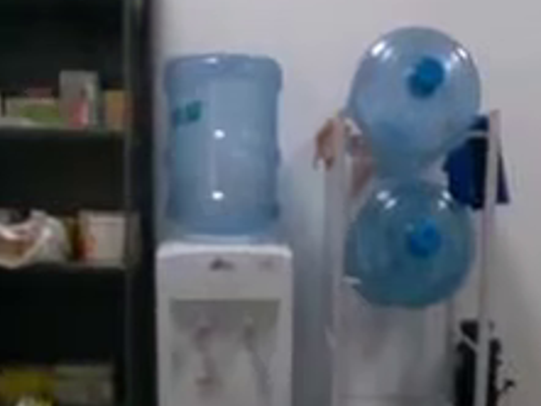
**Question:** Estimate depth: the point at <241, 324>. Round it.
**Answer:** 1.8 m.

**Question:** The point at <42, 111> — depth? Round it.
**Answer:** 1.9 m.

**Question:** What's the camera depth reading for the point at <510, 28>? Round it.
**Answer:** 2.1 m.

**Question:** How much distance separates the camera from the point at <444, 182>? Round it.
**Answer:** 1.8 m.

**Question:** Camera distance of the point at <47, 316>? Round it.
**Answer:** 2.0 m.

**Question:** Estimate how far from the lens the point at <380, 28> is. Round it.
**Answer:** 2.1 m.

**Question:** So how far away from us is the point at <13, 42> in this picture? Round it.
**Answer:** 2.0 m.

